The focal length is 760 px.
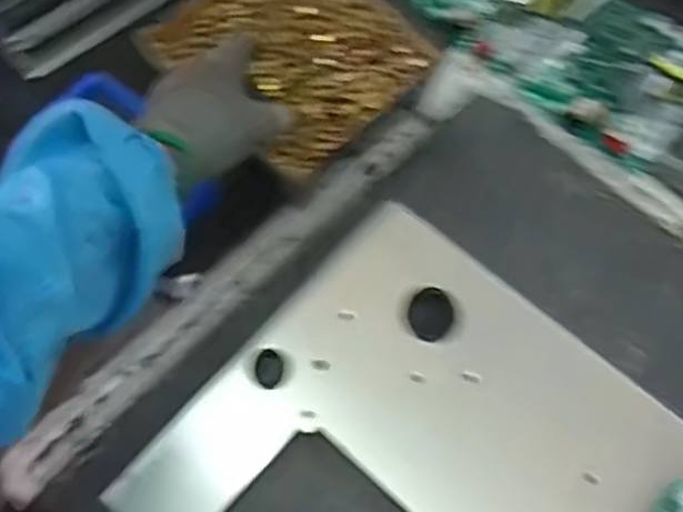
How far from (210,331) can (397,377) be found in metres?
0.144

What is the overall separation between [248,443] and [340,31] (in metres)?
0.360

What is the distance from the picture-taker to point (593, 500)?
537 mm

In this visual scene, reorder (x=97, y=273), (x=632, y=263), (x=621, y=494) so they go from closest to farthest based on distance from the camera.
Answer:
(x=97, y=273) → (x=621, y=494) → (x=632, y=263)

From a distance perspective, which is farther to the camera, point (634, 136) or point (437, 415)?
point (634, 136)

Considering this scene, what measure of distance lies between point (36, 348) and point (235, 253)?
10.50 inches

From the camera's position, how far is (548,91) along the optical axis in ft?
2.237

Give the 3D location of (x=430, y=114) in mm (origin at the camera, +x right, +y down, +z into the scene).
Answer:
(79, -127, 676)

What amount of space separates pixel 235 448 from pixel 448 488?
5.79 inches

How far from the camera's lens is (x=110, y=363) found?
1.867 ft

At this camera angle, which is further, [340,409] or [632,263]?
[632,263]

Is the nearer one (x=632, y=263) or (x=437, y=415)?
(x=437, y=415)

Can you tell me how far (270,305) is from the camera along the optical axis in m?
0.571

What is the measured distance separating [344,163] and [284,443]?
0.236 m

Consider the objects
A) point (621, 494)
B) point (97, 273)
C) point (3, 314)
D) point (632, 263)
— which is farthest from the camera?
point (632, 263)

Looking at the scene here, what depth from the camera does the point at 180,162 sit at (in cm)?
44.9

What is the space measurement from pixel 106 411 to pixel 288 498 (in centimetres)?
14.8

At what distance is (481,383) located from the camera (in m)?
0.557

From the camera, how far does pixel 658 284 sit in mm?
617

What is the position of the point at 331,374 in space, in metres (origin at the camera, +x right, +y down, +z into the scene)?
(-0.008, 0.086, 0.561)

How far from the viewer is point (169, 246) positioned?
1.408ft

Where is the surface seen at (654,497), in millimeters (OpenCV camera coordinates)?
(207, 158, 532)

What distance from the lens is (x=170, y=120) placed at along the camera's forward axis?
0.462m
